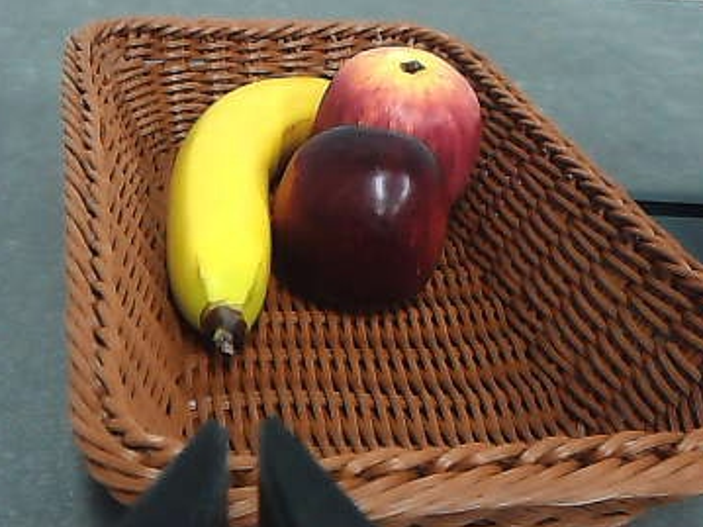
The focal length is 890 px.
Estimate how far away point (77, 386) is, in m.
0.215
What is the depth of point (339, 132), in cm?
32.1
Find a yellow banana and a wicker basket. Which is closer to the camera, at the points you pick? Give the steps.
Yellow banana: at (232, 153), depth: about 34.0 cm
Wicker basket: at (574, 379), depth: about 29.7 cm
Depths: 29.7 < 34.0
Answer: wicker basket
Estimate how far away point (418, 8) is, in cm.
67.1
